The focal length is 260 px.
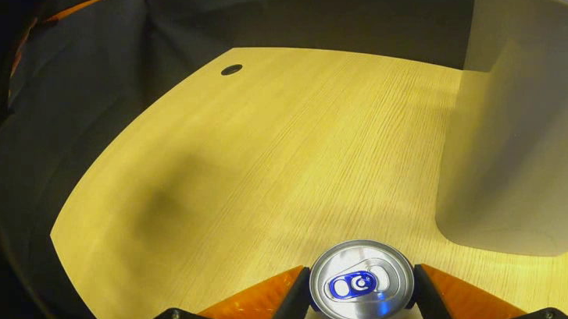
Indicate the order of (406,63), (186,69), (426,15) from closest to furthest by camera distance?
(426,15)
(406,63)
(186,69)

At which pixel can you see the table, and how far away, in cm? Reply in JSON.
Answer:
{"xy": [297, 143], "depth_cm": 35.1}

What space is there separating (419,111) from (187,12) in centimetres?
76.2

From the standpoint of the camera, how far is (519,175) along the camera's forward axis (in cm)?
10.7

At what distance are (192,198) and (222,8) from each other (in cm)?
58.3

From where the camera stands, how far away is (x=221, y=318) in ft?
0.28

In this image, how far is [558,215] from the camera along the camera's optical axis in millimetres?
93

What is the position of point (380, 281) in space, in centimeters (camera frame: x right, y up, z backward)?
(4.6, -7.3, -10.8)

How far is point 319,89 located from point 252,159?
19.4 cm

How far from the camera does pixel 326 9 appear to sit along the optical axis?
17.82 inches

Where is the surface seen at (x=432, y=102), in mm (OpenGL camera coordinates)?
(234, 109, -342)

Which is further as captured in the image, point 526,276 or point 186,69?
point 186,69

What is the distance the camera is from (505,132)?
10.3 centimetres

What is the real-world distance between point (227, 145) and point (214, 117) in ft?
0.34

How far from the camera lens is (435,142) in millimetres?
288

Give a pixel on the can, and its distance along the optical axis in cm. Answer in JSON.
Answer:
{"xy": [361, 282], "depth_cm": 11.1}

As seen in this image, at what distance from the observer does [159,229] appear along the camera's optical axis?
317mm

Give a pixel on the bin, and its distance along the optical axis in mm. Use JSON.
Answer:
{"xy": [546, 143], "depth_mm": 81}

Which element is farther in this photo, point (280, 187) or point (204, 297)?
point (280, 187)

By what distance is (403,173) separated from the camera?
27.1 cm
